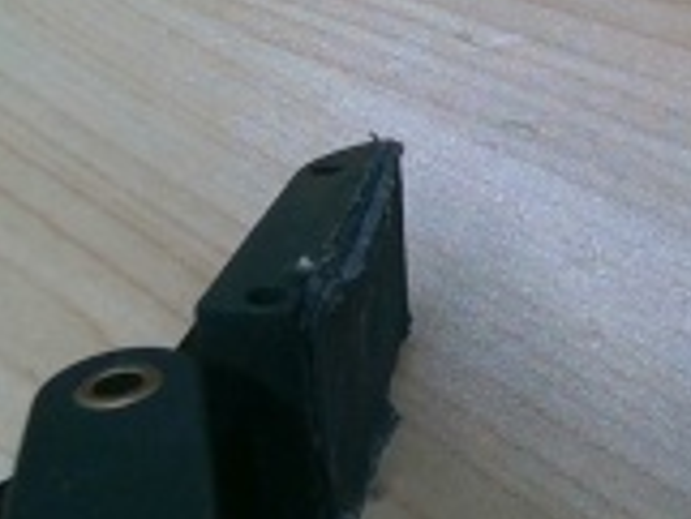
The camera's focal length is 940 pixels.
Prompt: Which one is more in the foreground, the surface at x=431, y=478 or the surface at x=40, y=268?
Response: The surface at x=431, y=478.

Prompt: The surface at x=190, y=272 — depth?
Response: 12 centimetres.

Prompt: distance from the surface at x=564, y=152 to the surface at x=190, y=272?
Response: 5 centimetres.

